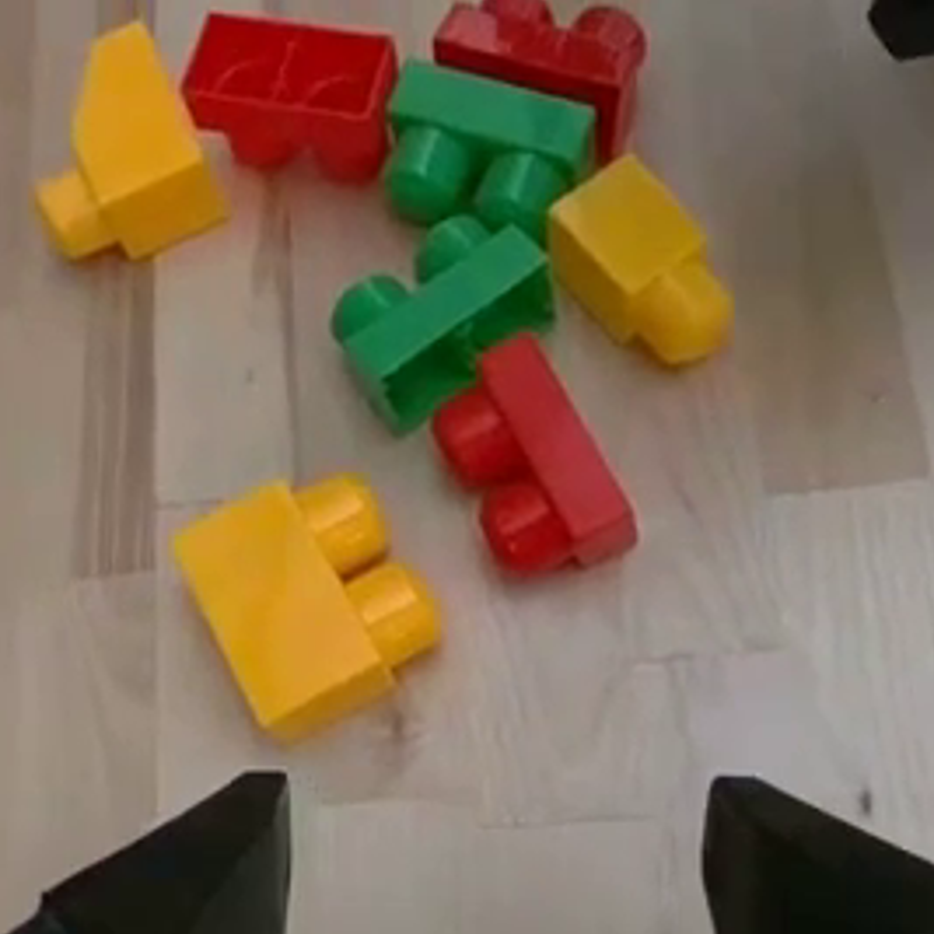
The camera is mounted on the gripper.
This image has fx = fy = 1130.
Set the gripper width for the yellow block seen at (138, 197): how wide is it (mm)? I'd say 52 mm.
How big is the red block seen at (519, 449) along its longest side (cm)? I'd say 6.4 cm.
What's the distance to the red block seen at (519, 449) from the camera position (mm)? Roughly 320 mm from the viewpoint.
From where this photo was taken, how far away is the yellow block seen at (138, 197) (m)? Depth: 0.359 m.
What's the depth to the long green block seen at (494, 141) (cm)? 34.4 cm from the camera.
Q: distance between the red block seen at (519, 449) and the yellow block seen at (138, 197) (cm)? About 15.1 cm, straight-line.
